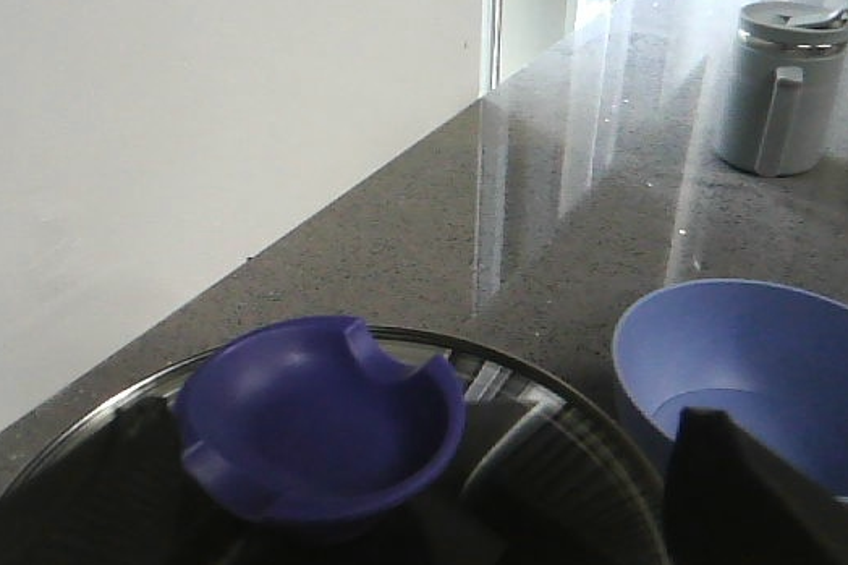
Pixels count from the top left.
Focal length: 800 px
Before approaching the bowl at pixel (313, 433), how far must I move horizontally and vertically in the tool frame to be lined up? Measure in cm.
Left 2.4 cm, down 2.9 cm.
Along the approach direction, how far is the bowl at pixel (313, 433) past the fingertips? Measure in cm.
4.9 cm.
